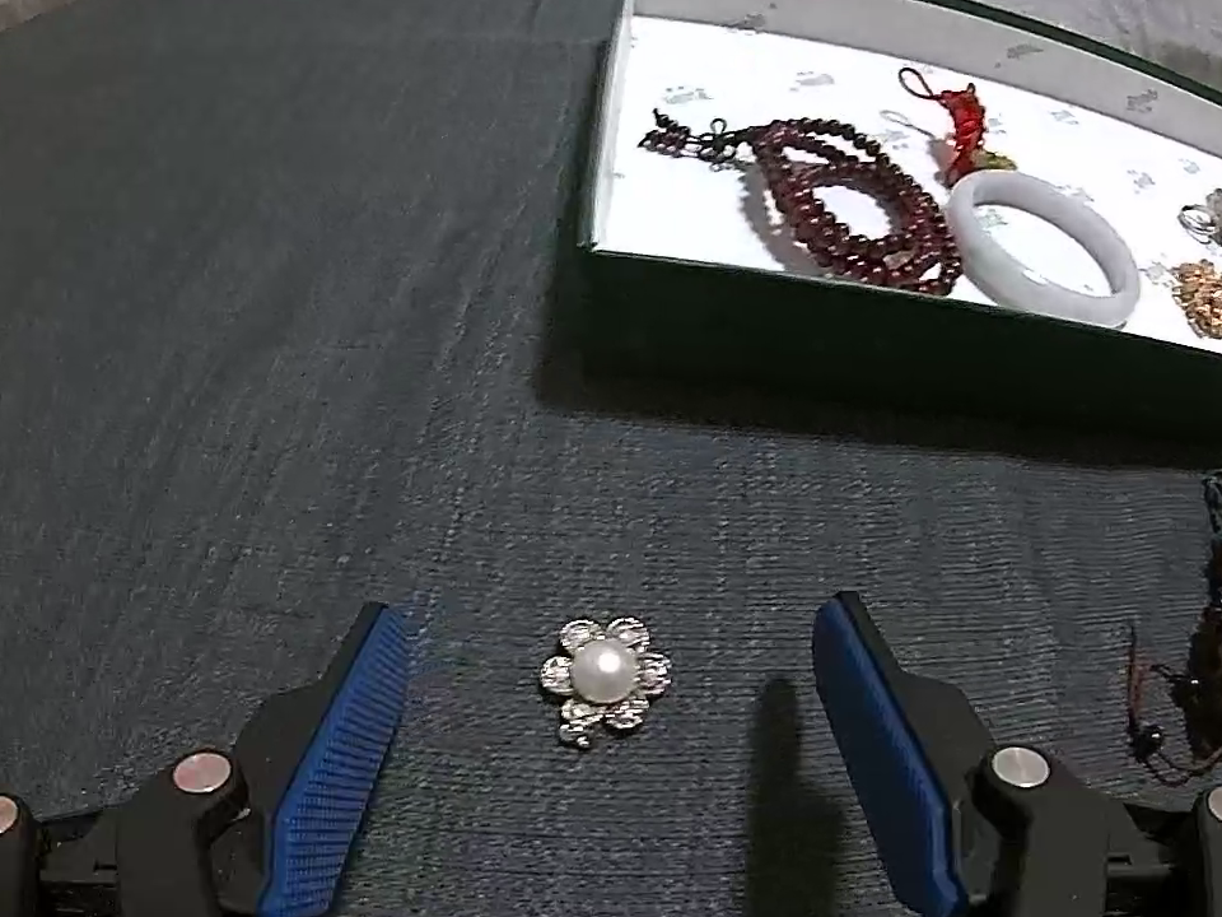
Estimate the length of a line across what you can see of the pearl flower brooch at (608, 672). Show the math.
True size ≈ 1.9 cm
Edge pixels: (552, 696), (656, 652)
Size in the image = √((656 - 552)² + (696 - 652)²) = 113 px
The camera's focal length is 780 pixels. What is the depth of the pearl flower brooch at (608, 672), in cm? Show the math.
Distance from the camera = focal length × true size / size in the image = 780 × 1.9 / 113 = 13.1 cm
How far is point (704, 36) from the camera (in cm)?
28.9
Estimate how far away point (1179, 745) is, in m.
0.123
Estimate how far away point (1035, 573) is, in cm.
14.8
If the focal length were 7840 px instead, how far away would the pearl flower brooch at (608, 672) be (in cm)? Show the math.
Distance from the camera = focal length × true size / size in the image = 7840 × 1.9 / 113 = 131.8 cm
